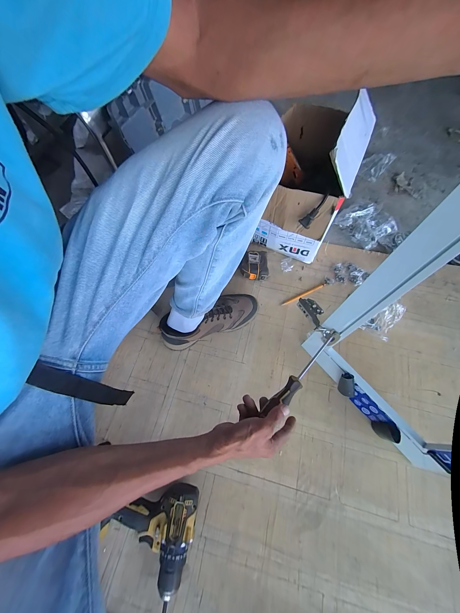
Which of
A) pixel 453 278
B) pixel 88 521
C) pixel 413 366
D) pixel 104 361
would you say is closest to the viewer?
pixel 88 521

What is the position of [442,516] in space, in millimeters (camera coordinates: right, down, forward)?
(414, 407, 457)

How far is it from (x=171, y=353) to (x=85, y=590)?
0.397 meters

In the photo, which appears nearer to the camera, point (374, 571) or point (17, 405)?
point (17, 405)

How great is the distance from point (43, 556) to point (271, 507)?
38.6 centimetres

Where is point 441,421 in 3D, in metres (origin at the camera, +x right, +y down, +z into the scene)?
(0.471, 0.257, 0.524)

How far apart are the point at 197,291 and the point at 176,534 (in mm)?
426

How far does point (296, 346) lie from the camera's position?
604 millimetres

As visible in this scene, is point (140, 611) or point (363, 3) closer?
point (363, 3)

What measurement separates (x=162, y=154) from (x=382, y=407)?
574 mm

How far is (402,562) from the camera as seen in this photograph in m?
0.429

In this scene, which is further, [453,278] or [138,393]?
[453,278]

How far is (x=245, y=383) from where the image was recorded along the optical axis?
56.7 centimetres

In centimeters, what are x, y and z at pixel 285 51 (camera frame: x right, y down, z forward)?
(4.3, -19.8, 18.3)

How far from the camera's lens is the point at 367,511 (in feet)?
1.517

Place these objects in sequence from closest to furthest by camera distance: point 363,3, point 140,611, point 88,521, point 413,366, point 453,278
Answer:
1. point 363,3
2. point 88,521
3. point 140,611
4. point 413,366
5. point 453,278

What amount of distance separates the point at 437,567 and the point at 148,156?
2.656 feet

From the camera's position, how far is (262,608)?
40.9 centimetres

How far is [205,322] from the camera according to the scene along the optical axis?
0.530m

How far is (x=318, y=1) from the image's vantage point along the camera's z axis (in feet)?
0.533

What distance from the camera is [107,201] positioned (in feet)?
0.888

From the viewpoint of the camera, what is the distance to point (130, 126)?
487 millimetres

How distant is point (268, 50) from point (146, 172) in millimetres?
151
